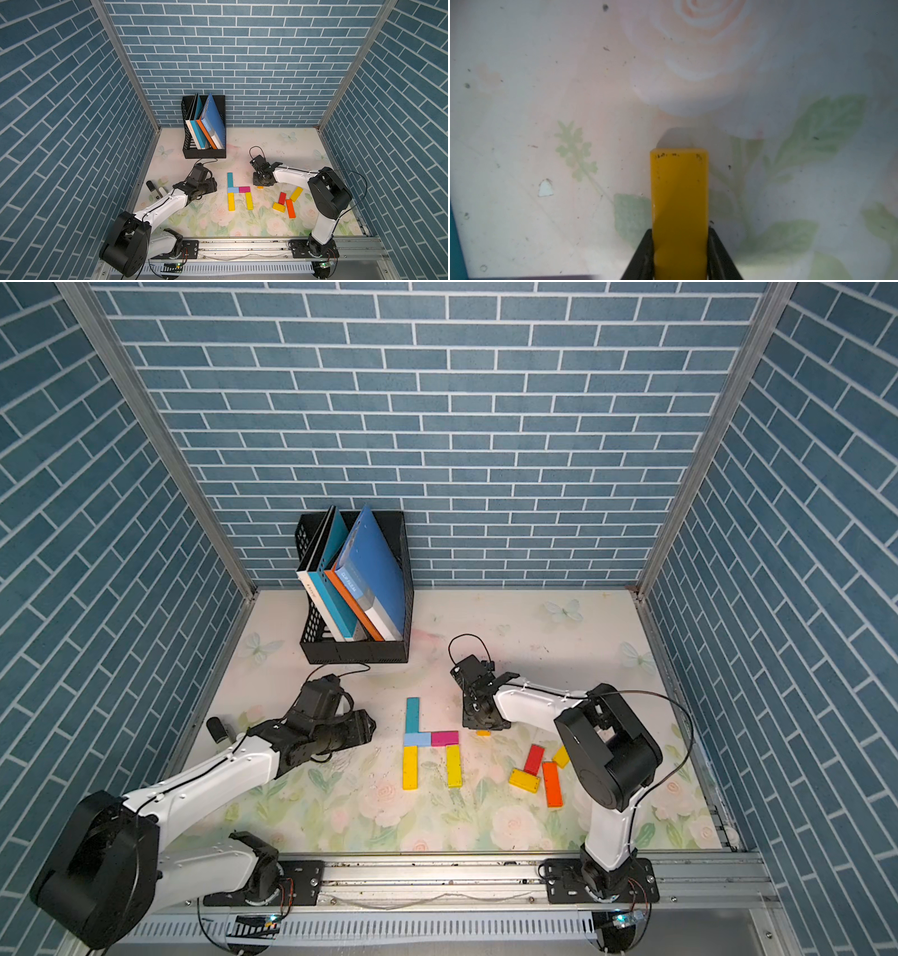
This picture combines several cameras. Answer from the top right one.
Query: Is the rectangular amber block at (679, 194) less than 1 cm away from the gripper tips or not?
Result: No.
